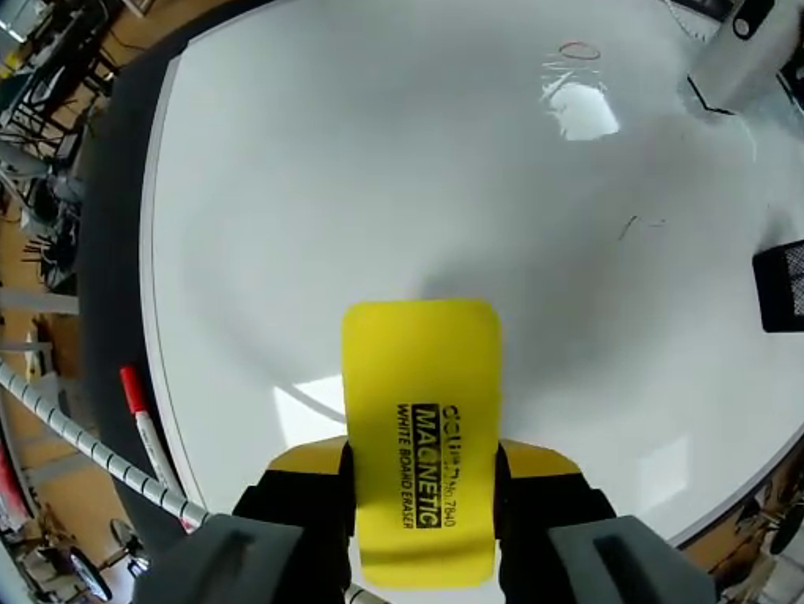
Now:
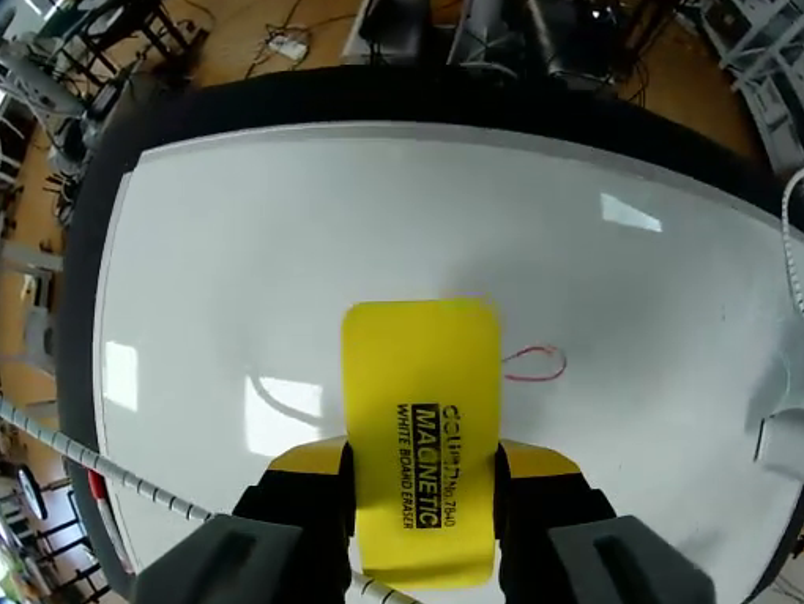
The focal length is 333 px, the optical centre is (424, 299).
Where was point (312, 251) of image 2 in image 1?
[398, 16]
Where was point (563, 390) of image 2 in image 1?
[607, 65]
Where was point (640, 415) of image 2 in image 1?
[668, 88]
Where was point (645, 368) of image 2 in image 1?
[651, 62]
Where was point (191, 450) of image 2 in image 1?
[295, 193]
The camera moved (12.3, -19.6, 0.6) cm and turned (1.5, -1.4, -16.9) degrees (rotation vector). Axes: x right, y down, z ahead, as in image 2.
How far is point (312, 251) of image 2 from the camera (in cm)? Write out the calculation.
Same point in image 1: (398, 16)
Lens distortion: too large to triangulate
Estimated depth ~ 20.2 cm
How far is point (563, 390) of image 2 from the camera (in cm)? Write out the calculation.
Same point in image 1: (607, 65)
Lens distortion: too large to triangulate
Estimated depth ~ 19.1 cm
